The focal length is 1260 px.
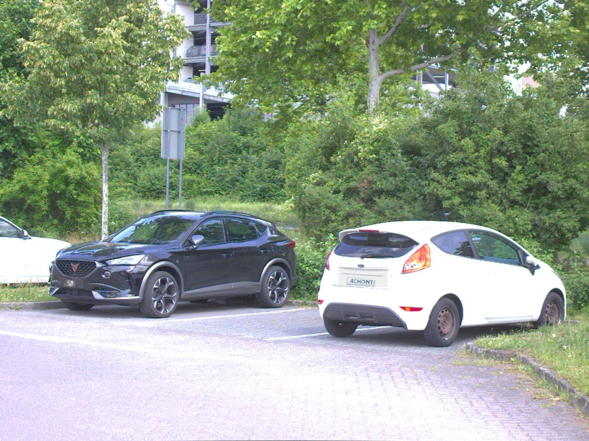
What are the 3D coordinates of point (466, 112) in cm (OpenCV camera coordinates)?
(333, -208, 2452)

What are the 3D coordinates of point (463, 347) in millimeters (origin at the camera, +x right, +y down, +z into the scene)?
(1993, 1483, 14896)

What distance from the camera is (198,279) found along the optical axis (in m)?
18.3

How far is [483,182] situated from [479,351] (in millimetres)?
10671

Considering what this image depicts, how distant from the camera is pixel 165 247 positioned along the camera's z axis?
58.9ft

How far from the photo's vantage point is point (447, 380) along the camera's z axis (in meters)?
11.7

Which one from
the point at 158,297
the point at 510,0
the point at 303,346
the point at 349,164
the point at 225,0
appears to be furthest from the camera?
the point at 225,0

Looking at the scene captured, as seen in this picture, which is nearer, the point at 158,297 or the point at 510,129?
the point at 158,297

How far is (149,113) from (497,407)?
39.8 ft

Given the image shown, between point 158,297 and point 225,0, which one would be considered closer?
point 158,297

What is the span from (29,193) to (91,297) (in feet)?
48.1

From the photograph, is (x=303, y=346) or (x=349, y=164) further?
(x=349, y=164)

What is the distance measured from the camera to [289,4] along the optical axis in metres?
34.3

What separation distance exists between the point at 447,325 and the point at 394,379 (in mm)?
2982

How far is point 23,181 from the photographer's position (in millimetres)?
32084

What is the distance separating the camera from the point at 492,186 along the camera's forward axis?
24440mm

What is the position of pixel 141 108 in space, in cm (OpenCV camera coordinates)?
(-247, -180, 2040)

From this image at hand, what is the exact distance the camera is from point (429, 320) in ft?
47.1

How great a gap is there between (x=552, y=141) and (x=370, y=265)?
1025 centimetres

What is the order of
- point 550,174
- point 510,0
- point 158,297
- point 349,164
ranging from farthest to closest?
1. point 510,0
2. point 349,164
3. point 550,174
4. point 158,297

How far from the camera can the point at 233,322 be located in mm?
17334

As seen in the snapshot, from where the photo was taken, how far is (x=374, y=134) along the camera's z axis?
85.0 feet

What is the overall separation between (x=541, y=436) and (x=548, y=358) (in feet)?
12.3
